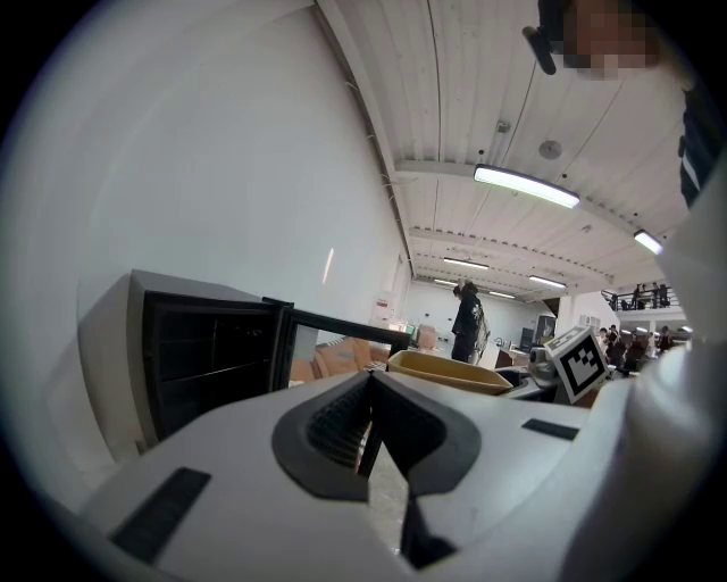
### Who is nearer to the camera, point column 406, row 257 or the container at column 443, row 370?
Should be the container at column 443, row 370.

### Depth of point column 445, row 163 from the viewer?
It's about 164.5 cm away.

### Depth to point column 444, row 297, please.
434.0 cm or so.

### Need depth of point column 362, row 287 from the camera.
I'd estimate 214.1 cm.

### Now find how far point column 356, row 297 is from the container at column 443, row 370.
I'd say 173.3 cm.

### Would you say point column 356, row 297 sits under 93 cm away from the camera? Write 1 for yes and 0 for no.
0

